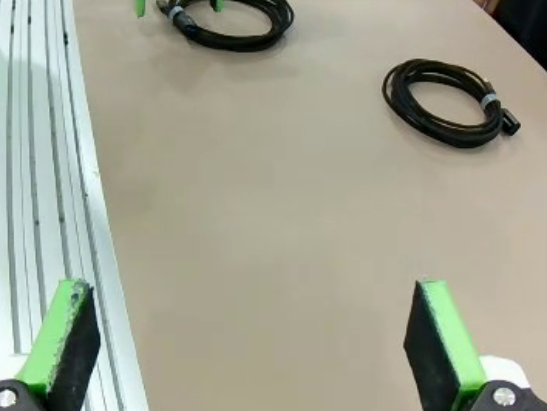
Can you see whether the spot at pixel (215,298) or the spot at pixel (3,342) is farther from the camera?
The spot at pixel (3,342)
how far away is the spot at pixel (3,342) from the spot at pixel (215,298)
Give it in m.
0.248 m
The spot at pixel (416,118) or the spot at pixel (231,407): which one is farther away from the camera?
The spot at pixel (416,118)
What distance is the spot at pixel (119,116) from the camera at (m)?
0.510 m
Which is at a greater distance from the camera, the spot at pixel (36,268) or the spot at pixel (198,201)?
The spot at pixel (36,268)
